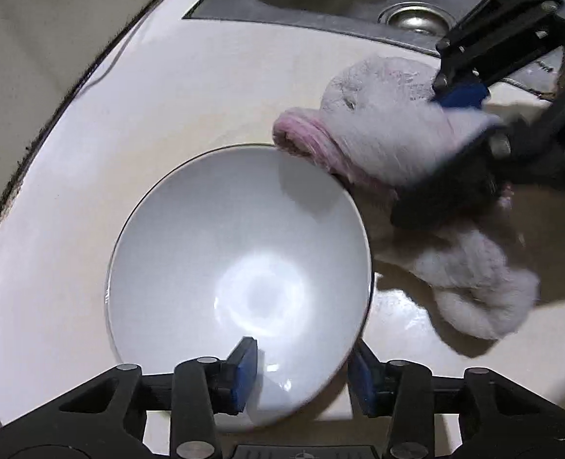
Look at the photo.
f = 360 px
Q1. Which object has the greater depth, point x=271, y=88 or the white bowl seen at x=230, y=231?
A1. Point x=271, y=88.

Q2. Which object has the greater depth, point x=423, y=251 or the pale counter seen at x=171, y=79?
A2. The pale counter seen at x=171, y=79.

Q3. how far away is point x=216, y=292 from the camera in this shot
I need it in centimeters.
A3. 16.7 cm.

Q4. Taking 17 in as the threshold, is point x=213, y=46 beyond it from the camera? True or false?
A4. False.

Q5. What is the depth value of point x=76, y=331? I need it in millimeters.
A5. 226 mm.

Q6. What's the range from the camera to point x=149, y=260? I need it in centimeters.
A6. 15.8 cm.

